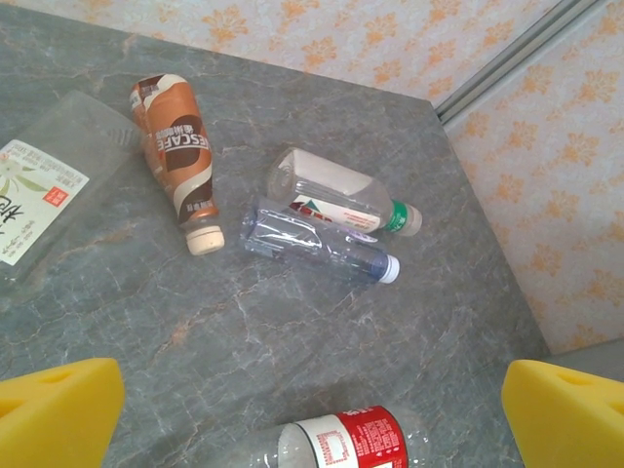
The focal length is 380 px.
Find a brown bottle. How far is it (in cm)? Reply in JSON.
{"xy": [177, 146], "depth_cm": 33.3}
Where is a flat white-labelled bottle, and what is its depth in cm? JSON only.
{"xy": [44, 185], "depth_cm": 26.4}
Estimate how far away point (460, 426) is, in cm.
43.9
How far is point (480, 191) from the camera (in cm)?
74.6
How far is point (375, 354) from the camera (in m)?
0.420
